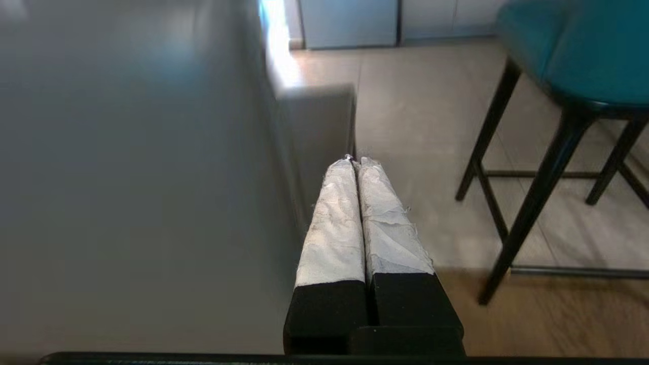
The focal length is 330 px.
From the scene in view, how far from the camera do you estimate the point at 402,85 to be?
1.783 metres

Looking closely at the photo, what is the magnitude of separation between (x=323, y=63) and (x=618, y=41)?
187.2 cm

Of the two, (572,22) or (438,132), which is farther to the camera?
(438,132)

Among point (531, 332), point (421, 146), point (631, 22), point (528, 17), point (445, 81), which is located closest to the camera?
point (631, 22)

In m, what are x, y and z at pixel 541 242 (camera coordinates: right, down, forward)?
(0.627, 0.164, 0.941)

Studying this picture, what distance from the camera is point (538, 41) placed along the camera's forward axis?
1.793 ft

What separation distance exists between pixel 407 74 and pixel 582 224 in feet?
3.998

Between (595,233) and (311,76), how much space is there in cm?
159.1

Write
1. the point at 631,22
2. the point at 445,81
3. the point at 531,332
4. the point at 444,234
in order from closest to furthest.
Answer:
the point at 631,22 → the point at 531,332 → the point at 444,234 → the point at 445,81

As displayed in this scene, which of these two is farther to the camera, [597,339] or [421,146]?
[421,146]

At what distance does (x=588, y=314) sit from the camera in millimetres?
776

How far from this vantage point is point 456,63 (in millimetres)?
1917

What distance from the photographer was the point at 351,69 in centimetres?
202.4

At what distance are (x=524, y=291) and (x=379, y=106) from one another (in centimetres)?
107.7

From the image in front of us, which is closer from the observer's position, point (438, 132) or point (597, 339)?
point (597, 339)

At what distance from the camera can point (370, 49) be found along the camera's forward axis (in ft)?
7.279

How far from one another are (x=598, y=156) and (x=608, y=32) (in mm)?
1004

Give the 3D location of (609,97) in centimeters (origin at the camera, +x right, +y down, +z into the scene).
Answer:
(40.0, -12.3, 45.6)

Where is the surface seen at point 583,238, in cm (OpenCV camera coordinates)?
(74.6, 15.0, 93.6)

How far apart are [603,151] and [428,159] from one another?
0.633 meters

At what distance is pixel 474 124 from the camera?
1.430 metres

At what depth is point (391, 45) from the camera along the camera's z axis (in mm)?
2149

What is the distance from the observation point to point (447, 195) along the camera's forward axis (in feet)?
3.685
